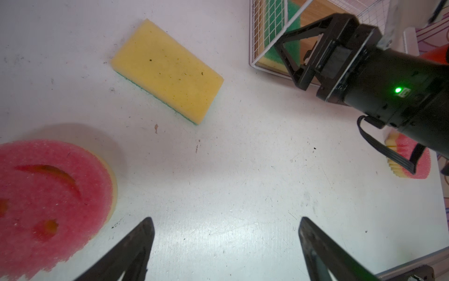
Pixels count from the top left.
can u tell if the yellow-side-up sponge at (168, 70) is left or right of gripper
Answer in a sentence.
With respect to the fingers, the yellow-side-up sponge at (168, 70) is located on the left.
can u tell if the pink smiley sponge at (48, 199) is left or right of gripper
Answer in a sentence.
With respect to the fingers, the pink smiley sponge at (48, 199) is located on the left.
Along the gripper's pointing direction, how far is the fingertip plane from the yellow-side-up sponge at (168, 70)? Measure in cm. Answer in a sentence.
The remaining forward travel before the fingers are even with the yellow-side-up sponge at (168, 70) is 14.1 centimetres.
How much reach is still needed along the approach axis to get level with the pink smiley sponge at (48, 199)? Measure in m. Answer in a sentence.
To be level with the pink smiley sponge at (48, 199), the gripper must still advance 0.029 metres.
